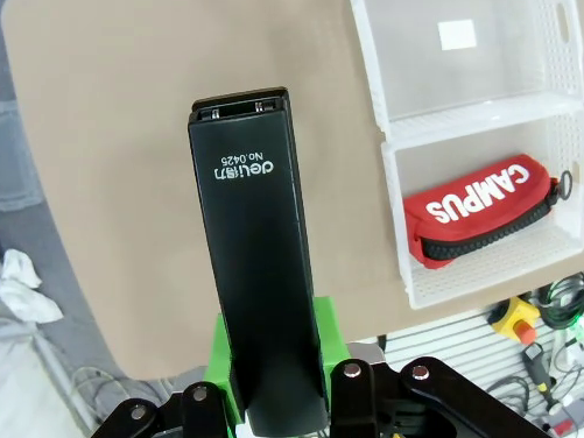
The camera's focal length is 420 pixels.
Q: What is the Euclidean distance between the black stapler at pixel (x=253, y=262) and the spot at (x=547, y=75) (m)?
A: 0.559 m.
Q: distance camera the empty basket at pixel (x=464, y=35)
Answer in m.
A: 0.469 m.
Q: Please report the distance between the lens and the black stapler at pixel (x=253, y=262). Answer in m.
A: 0.114 m.
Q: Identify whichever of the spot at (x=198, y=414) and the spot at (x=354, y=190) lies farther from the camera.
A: The spot at (x=354, y=190).
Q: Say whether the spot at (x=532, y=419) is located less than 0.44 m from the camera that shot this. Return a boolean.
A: False
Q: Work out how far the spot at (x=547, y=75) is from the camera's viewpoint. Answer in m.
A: 0.485 m.
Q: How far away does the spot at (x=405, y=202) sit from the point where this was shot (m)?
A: 0.520 m.
